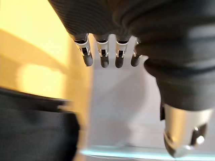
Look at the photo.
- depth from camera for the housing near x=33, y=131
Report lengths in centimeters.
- 10.8 cm
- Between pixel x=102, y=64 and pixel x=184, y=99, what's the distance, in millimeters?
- 151 mm
